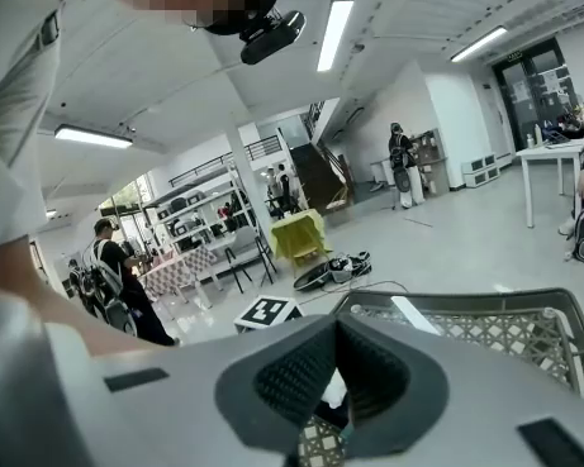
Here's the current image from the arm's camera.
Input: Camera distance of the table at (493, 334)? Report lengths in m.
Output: I'd say 0.225 m.
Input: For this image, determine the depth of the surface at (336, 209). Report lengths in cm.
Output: Roughly 377.9 cm from the viewpoint.
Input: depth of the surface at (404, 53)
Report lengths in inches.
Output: About 86.5 in from the camera.
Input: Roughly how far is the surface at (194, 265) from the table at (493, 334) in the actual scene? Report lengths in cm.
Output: About 301.6 cm, straight-line.
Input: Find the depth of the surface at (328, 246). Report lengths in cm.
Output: That's 286.6 cm.
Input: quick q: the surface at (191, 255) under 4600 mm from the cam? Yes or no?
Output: yes
